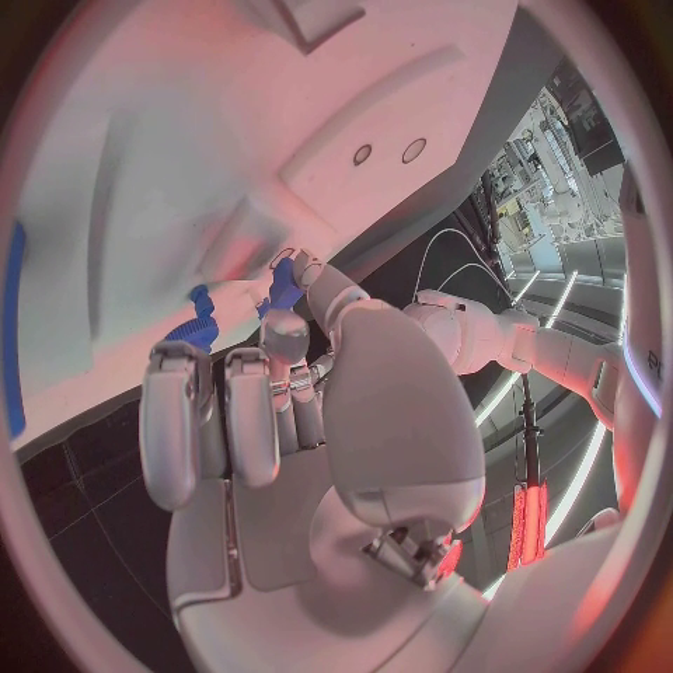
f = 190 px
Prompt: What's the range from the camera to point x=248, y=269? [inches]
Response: Roughly 5 inches.

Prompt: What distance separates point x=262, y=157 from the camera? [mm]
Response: Roughly 67 millimeters.

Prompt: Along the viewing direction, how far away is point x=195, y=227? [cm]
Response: Roughly 7 centimeters.

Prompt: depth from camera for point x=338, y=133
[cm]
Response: Roughly 7 centimeters.

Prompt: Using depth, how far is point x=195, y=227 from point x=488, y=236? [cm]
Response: Roughly 78 centimeters.

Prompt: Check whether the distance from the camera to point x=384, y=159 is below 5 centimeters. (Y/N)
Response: N.

